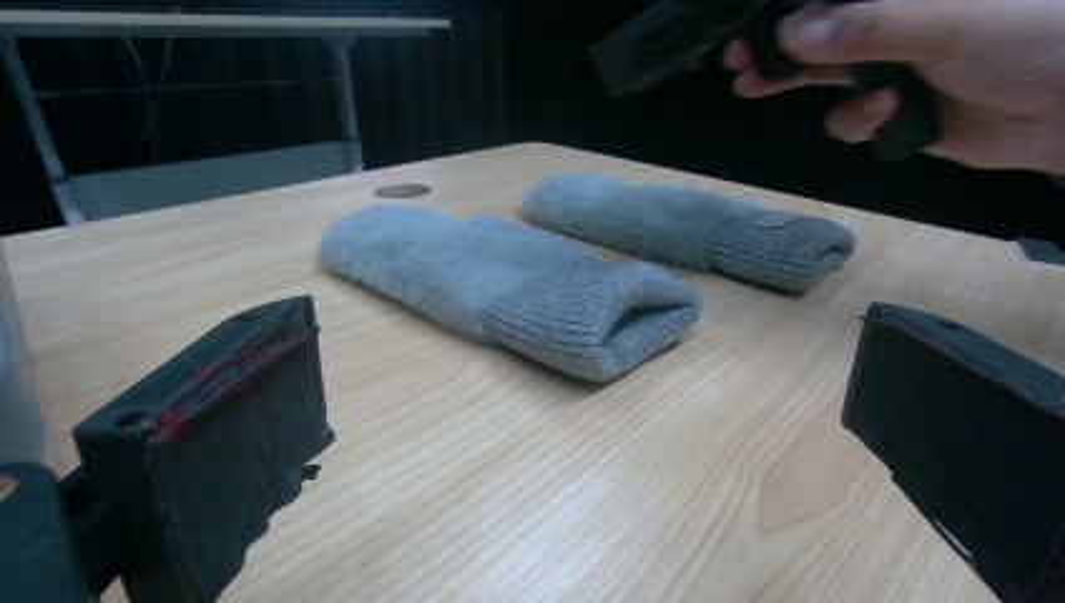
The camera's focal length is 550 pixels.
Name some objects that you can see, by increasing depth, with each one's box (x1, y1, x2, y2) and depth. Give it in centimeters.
gray fuzzy mitten: [319, 206, 701, 382]; 23.4 cm
gray fuzzy mitten: [522, 173, 857, 294]; 33.8 cm

